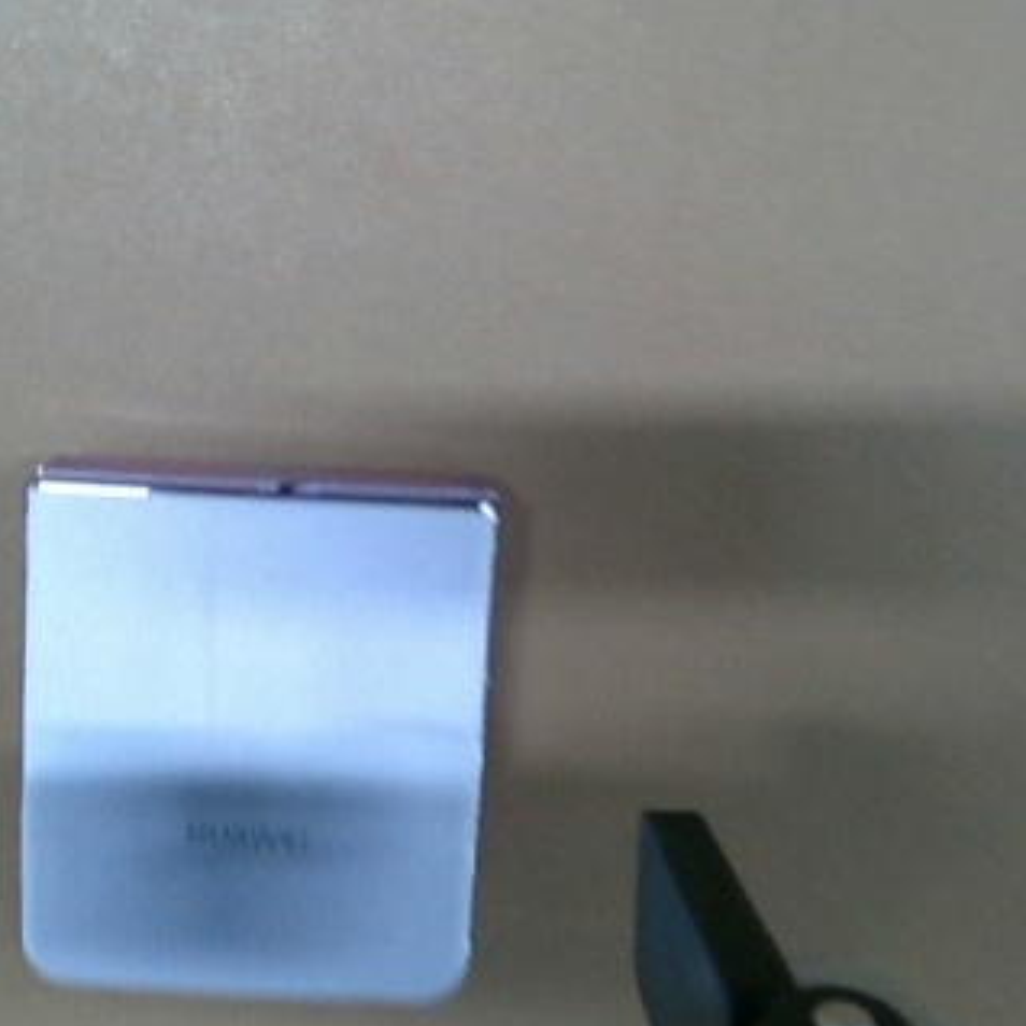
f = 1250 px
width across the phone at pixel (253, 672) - 7 centimetres
